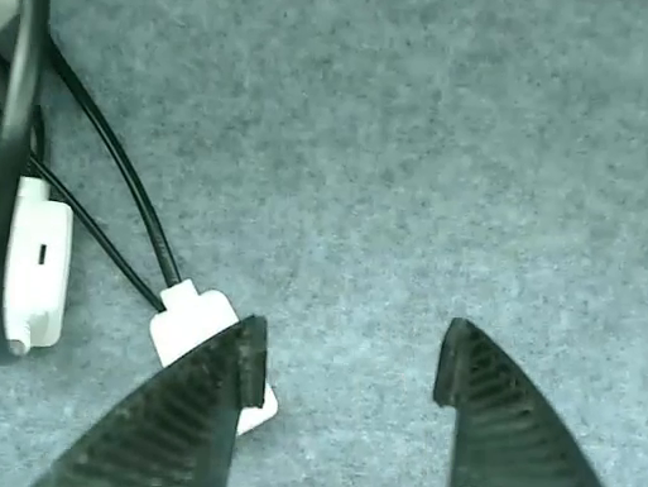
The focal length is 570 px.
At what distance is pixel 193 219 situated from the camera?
213 mm

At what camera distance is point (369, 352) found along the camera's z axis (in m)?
0.225

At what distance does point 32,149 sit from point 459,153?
0.159 meters

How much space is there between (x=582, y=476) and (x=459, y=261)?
0.478 feet

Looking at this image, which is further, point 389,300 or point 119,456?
point 389,300

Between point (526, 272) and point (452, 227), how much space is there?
3.5 cm

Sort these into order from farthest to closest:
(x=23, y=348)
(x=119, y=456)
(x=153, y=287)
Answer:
(x=153, y=287) → (x=23, y=348) → (x=119, y=456)

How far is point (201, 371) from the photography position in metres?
0.105

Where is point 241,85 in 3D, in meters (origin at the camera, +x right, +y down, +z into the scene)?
(-0.031, -0.059, 0.212)

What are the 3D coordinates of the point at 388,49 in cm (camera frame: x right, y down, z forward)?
(2.5, -7.4, 21.8)

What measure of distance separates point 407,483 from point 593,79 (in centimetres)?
17.6

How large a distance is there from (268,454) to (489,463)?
0.151 m

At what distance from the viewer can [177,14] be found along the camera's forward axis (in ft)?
0.681

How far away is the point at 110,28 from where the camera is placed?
0.205 m

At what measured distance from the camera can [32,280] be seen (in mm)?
194

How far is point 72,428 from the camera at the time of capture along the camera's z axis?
21.4cm

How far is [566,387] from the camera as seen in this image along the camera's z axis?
23.6 centimetres

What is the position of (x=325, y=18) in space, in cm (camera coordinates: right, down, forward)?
(0.0, -8.5, 21.4)

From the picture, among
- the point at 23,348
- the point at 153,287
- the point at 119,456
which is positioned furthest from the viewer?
the point at 153,287

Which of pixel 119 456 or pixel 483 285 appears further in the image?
pixel 483 285

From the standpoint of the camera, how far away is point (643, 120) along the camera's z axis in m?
0.231

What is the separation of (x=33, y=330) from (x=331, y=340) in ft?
0.353
